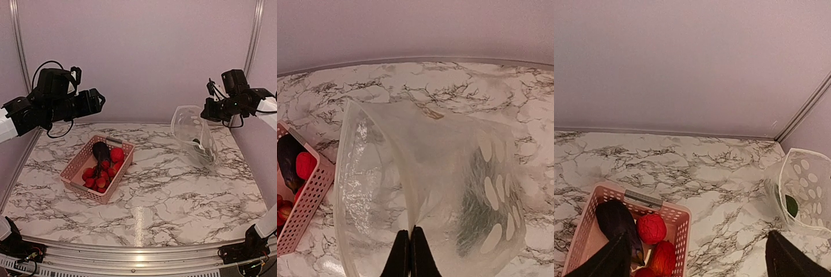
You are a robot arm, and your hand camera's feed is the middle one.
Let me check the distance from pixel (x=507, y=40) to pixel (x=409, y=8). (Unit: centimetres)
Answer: 22.3 cm
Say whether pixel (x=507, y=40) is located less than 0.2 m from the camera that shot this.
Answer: no
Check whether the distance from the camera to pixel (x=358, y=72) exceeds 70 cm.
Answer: no
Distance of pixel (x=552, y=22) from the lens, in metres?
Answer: 0.289 m
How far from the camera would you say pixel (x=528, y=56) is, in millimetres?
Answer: 400 mm
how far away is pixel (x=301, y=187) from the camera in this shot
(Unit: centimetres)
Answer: 39.0 cm
